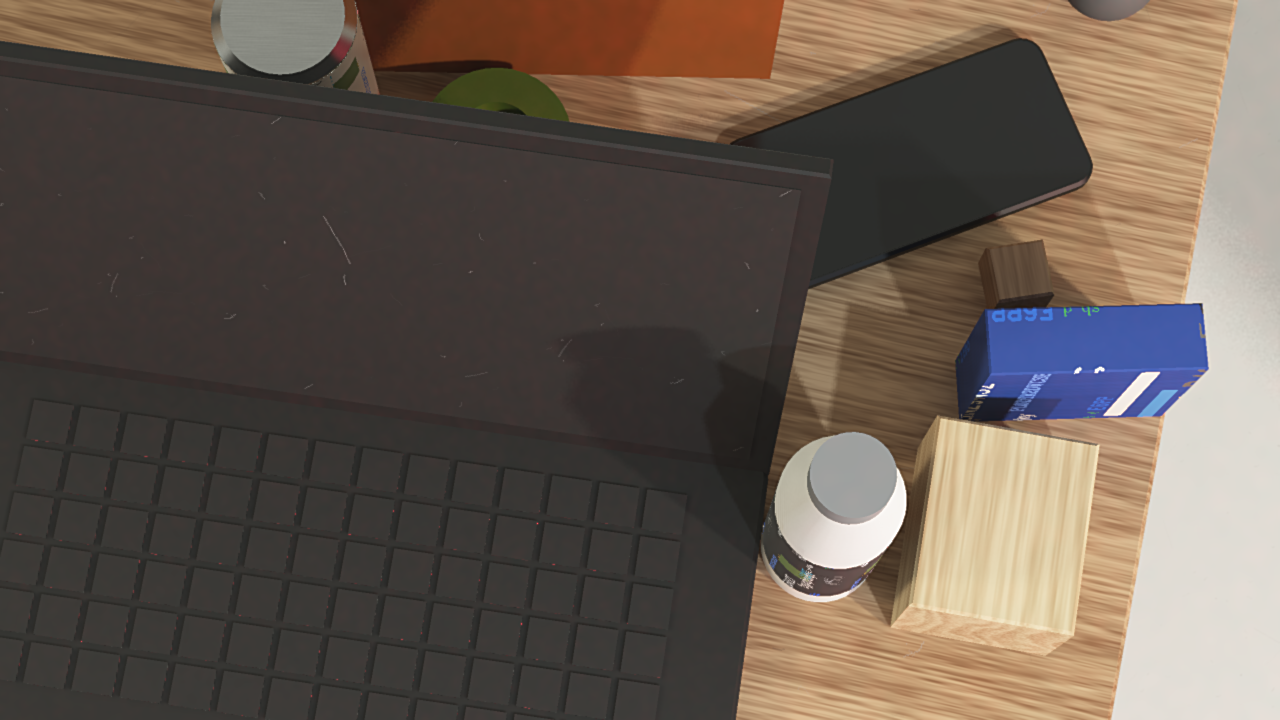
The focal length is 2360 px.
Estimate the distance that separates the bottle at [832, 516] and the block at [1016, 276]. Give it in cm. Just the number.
18.3

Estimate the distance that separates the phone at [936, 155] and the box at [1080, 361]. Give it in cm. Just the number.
13.4

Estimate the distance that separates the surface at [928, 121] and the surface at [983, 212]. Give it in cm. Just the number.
4.5

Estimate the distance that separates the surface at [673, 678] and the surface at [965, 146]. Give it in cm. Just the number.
25.2

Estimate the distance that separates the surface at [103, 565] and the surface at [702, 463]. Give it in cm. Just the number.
23.9

